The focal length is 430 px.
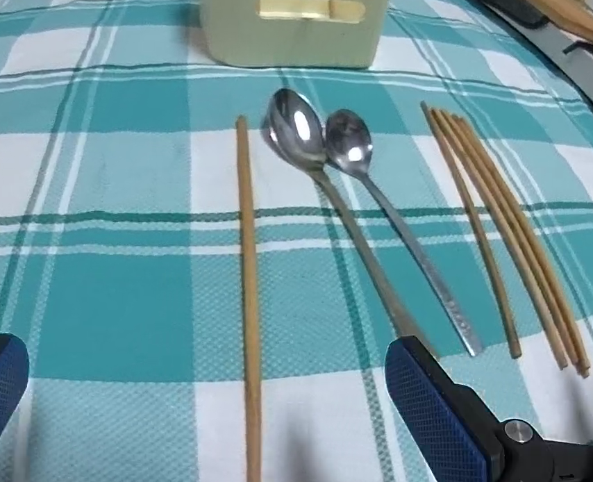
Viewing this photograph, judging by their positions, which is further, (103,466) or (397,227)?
(397,227)

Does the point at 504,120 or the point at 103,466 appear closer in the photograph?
the point at 103,466

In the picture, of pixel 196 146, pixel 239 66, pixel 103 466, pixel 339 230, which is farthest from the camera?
pixel 239 66

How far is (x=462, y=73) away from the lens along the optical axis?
414 mm

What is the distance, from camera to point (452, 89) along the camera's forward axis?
387mm

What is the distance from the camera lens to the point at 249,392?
174 millimetres

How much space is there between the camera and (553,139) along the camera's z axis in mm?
371

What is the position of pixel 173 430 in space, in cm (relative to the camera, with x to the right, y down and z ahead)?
(-4.7, 7.8, 15.8)

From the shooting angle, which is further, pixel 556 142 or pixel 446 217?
pixel 556 142

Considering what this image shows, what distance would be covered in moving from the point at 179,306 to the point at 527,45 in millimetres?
638

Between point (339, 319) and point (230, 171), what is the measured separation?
113mm

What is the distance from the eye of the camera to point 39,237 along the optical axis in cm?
20.1

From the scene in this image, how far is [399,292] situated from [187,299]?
0.110 m

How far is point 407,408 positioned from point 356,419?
78 mm

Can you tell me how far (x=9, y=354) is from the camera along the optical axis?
9.1 centimetres

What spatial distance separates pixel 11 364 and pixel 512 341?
23.3 centimetres

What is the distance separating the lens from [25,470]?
0.425ft

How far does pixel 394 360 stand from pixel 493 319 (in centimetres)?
13.9

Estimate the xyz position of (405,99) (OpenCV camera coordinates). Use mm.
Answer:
(100, -120, 354)

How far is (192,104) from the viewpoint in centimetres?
29.6

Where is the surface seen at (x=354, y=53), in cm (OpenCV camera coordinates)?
(5.8, -16.6, 35.9)

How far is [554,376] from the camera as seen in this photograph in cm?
20.7

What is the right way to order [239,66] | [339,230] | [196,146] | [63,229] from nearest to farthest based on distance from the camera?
[63,229] < [339,230] < [196,146] < [239,66]
